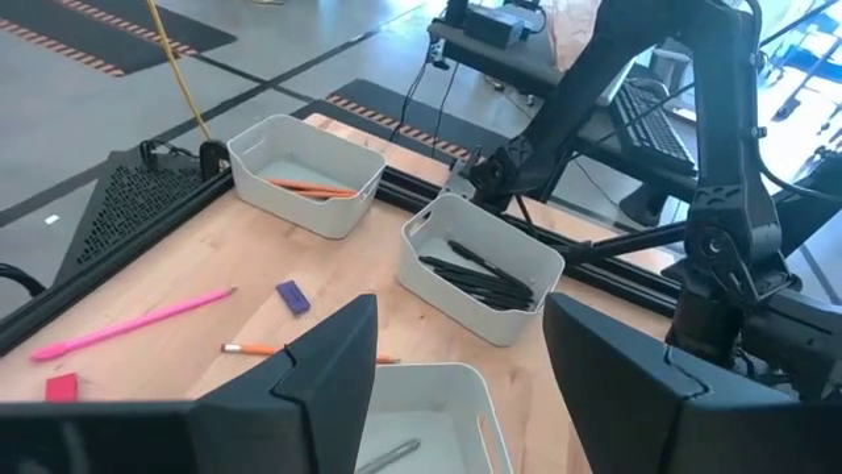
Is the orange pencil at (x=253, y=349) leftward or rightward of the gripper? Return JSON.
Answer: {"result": "left"}
